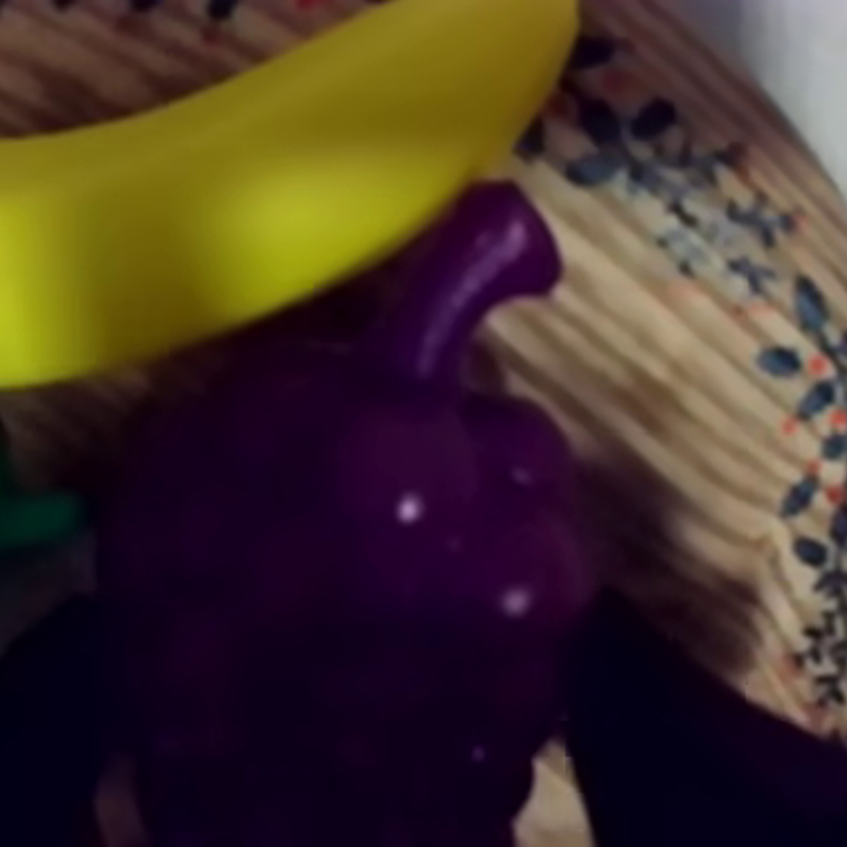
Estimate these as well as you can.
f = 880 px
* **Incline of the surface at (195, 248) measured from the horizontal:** 14°
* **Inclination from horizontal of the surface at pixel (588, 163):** 6°
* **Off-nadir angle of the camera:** 14°
